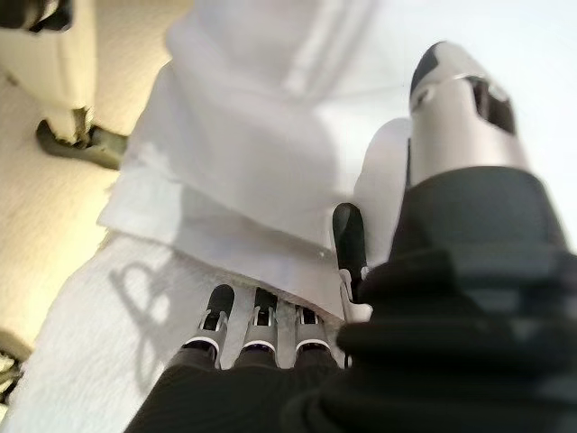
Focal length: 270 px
Q: what depth is the surface at (157, 55) at
A: 36.3 inches B: 17.6 inches
A: B
